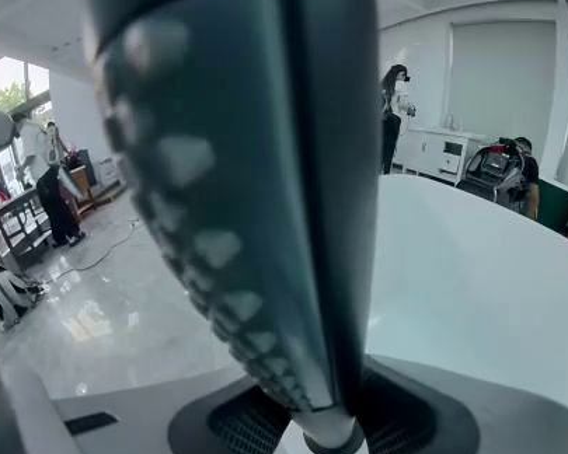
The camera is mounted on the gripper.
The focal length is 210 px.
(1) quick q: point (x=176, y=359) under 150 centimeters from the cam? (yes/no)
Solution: yes
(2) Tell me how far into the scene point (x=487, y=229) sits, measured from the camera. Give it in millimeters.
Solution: 467 millimeters
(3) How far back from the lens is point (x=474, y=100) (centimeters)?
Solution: 239.8 centimeters
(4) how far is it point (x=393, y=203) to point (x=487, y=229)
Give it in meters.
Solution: 0.349 meters
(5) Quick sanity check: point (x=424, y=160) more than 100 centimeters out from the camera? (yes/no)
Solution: yes
